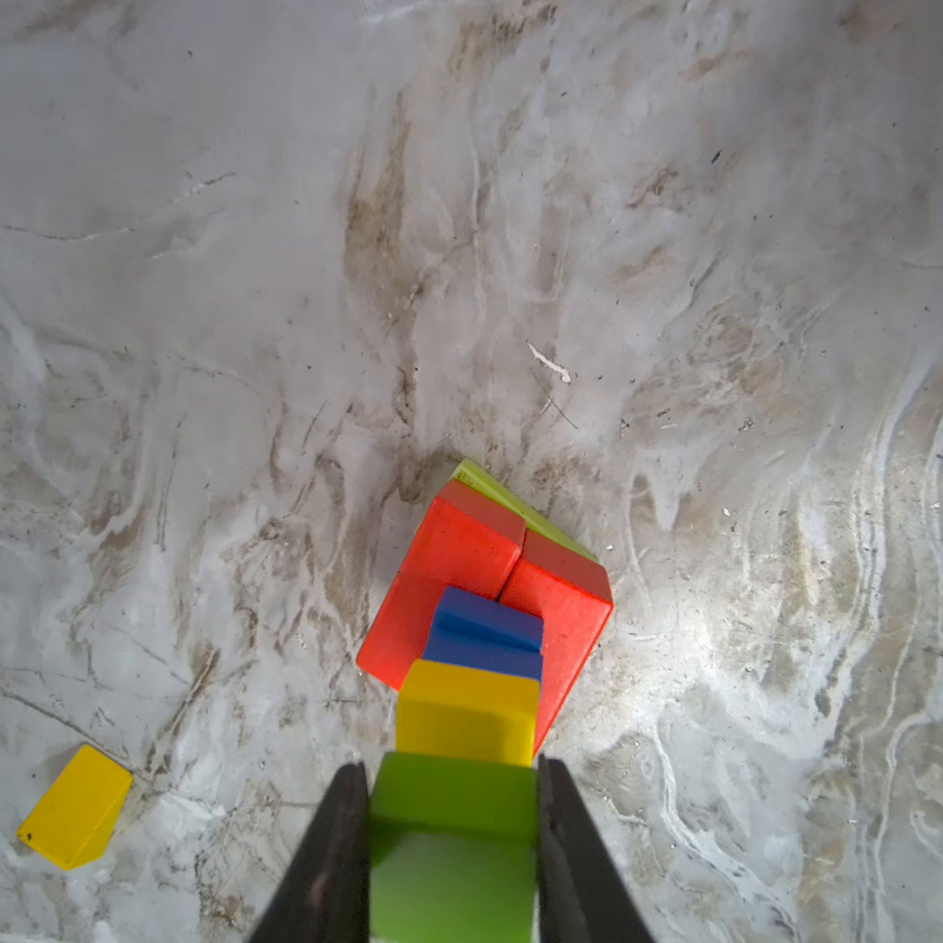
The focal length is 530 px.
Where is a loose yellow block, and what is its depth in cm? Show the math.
Location: (78, 805)
Edges: (50, 788), (113, 832)
Size in the image = √((113 − 50)² + (832 − 788)²) = 77 px
Real size ≈ 3.5 cm
Distance from the camera = focal length × real size ÷ size in the image = 530 × 3.5 ÷ 77 = 24.1 cm
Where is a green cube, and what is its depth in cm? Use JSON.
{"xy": [453, 817], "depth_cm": 8.8}
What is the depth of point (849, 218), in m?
0.16
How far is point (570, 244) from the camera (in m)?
0.17
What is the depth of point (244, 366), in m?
0.20
